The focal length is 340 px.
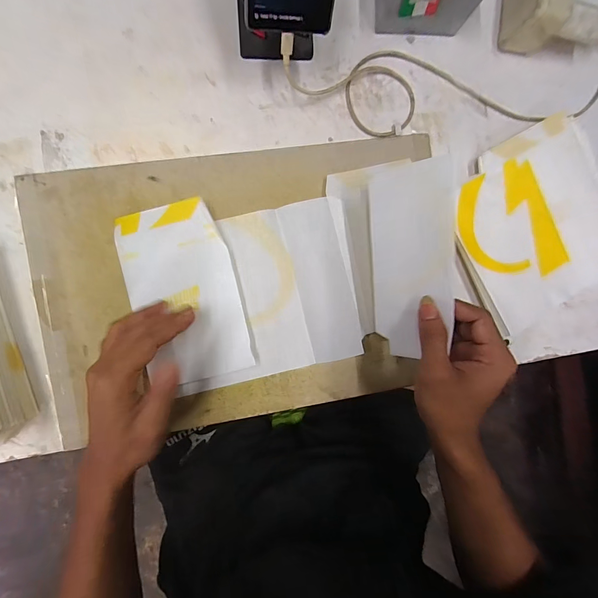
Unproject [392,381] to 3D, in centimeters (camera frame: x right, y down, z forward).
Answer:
(10.4, 9.6, 38.4)

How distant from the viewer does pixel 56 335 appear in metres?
0.33

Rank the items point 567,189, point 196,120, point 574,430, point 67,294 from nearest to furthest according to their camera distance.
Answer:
1. point 67,294
2. point 196,120
3. point 567,189
4. point 574,430

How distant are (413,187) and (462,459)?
0.780 feet

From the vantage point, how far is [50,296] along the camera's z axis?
1.096 feet

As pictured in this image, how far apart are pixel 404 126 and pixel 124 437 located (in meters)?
0.42

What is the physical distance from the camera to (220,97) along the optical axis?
375mm

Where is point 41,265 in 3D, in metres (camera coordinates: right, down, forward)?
(-0.264, -0.033, 0.335)

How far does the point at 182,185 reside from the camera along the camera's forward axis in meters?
0.36

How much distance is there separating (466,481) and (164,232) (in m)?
0.37

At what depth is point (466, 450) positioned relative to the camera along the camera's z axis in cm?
29.0

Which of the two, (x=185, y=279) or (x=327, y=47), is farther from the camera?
(x=327, y=47)

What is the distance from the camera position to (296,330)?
0.37 m

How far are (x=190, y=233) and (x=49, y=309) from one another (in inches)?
6.48

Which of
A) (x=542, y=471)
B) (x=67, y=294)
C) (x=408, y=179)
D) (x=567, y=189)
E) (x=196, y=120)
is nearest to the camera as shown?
(x=408, y=179)

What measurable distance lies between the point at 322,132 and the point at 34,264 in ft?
1.09

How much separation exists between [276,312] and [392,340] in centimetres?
12.4

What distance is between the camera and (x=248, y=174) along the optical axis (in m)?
0.37

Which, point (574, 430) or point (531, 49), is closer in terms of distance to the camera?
point (531, 49)

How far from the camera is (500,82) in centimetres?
43.2

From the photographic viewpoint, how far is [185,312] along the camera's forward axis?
29.8 centimetres

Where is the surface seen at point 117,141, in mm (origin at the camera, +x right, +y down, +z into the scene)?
(-190, -162, 355)

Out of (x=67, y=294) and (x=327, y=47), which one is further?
(x=327, y=47)
